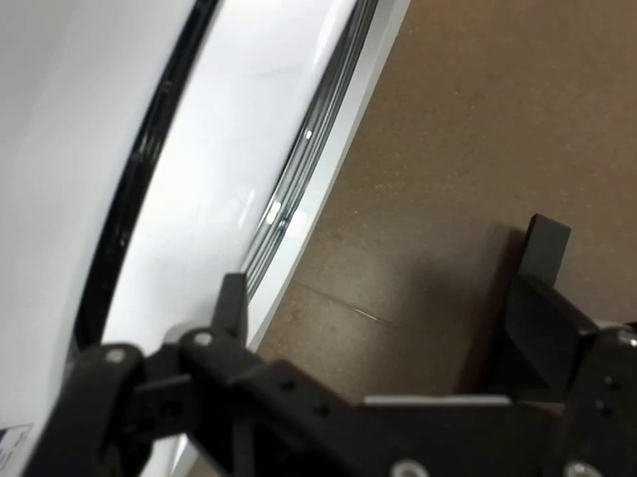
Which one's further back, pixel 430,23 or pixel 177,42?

That would be pixel 430,23.

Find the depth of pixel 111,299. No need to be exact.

Roughly 16 cm.

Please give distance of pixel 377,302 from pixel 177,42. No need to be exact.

Approximately 80 cm.

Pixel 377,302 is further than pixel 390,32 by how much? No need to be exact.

Just about 38 cm.

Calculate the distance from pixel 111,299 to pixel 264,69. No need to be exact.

It's about 9 cm.

